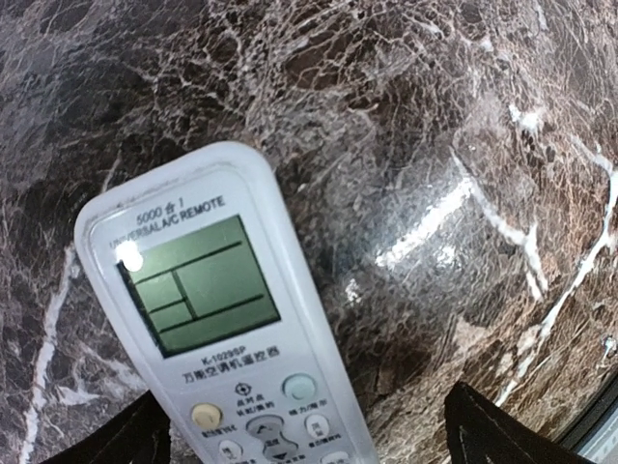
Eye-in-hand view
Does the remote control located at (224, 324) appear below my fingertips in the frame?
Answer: no
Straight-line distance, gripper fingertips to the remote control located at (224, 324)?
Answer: 2 inches
